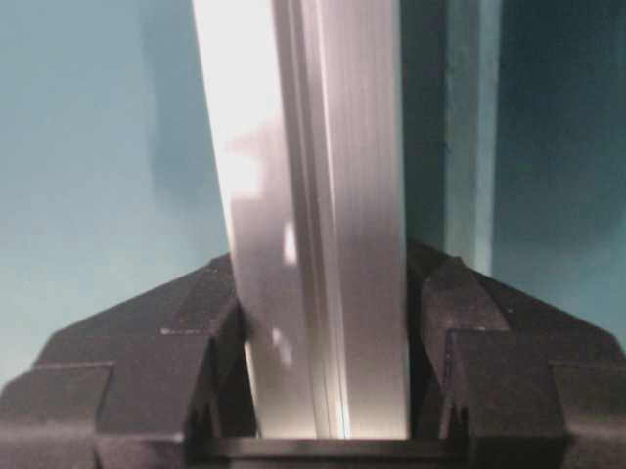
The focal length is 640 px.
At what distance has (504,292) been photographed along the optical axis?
0.108 m

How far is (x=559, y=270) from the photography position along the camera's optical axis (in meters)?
0.165

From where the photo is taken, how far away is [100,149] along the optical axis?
159 millimetres

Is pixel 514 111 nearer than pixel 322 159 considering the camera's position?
No

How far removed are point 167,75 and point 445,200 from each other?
0.241 feet

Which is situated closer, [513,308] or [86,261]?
[513,308]

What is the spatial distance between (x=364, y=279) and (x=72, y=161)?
9.0 centimetres

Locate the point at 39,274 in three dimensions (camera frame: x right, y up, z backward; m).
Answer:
(-0.075, -0.009, -0.178)

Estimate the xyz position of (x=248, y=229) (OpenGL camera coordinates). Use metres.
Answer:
(-0.010, 0.002, -0.109)

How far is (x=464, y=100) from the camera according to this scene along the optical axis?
14.6 centimetres

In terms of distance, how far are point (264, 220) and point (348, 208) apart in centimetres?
1.4

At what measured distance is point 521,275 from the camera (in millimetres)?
166

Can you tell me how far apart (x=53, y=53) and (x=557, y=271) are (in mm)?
136

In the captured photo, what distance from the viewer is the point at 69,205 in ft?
0.549

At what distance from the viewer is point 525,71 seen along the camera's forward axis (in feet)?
0.468

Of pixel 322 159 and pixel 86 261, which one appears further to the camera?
pixel 86 261

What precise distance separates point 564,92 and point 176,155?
93mm

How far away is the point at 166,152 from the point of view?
15.8 cm

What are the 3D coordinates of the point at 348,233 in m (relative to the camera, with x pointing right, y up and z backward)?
(0.007, 0.002, -0.109)

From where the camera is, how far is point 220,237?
0.168m

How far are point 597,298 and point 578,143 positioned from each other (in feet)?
0.145
